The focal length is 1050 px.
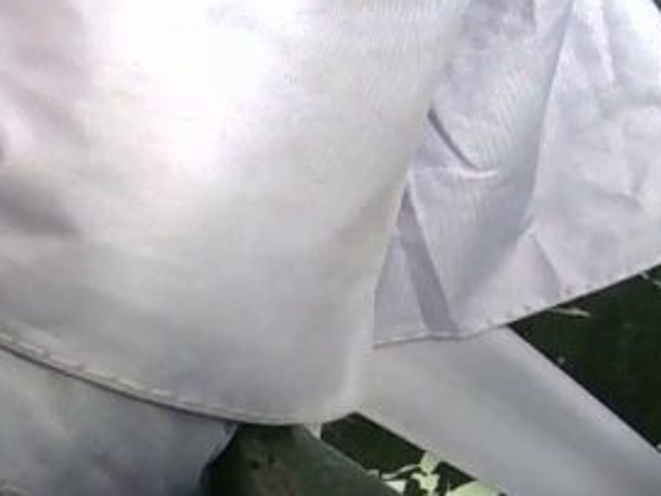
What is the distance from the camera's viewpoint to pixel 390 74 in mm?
109

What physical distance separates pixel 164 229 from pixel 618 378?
0.13 meters

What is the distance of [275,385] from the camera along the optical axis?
0.342 ft

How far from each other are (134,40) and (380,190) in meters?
0.03

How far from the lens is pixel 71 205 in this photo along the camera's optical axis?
0.09 meters

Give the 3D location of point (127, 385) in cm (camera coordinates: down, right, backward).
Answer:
(1.3, -1.9, -9.5)

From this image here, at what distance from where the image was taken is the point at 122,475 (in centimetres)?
9.8

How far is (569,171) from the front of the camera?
157mm

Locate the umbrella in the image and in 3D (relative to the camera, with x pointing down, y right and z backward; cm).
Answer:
(198, 79), at (-1.5, -1.2, -9.4)

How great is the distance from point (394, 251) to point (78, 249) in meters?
0.07

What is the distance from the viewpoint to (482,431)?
0.18 m

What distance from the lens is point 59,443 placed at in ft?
0.31

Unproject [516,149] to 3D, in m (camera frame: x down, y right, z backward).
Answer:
(-0.013, 0.024, -0.151)

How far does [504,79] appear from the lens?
0.481 ft

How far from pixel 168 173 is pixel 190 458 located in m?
0.03
